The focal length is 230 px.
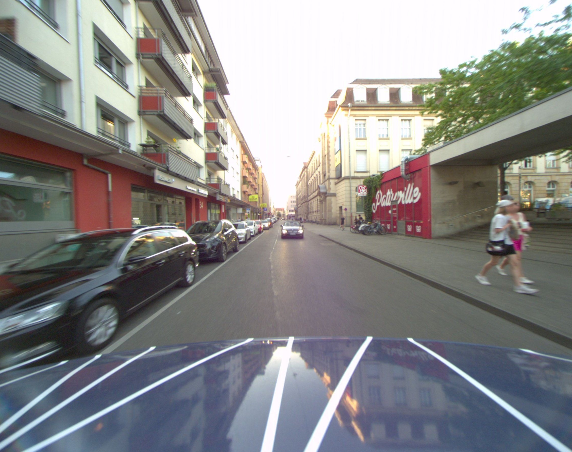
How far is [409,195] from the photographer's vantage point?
1523cm

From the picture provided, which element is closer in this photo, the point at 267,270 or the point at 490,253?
the point at 490,253

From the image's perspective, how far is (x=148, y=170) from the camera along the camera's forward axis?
1084 cm

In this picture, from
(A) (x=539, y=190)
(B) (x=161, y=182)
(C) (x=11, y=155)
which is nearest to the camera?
(C) (x=11, y=155)

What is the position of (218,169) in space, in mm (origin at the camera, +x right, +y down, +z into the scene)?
(-6970, -5834, 24062)

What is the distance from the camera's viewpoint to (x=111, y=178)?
9.70 m

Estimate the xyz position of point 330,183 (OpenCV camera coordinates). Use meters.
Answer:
(7.48, -7.22, 38.78)

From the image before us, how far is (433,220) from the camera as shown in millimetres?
12860

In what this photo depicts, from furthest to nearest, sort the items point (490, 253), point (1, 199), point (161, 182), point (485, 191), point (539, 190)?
1. point (539, 190)
2. point (485, 191)
3. point (161, 182)
4. point (1, 199)
5. point (490, 253)

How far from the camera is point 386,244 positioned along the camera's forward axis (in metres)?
12.2

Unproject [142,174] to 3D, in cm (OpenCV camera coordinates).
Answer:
(-700, -253, 1141)

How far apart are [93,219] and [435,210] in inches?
637

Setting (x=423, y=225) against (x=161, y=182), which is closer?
(x=161, y=182)

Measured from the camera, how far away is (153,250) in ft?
14.9

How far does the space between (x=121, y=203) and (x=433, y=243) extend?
15.2 m

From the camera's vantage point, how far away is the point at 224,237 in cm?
948

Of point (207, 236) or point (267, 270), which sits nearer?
point (267, 270)

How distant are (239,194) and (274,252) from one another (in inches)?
1185

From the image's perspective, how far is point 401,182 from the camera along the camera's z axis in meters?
16.2

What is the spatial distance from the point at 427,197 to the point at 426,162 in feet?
6.51

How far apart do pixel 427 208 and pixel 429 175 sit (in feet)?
6.14

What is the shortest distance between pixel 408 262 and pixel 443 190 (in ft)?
24.7

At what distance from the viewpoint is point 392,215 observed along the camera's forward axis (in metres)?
17.6
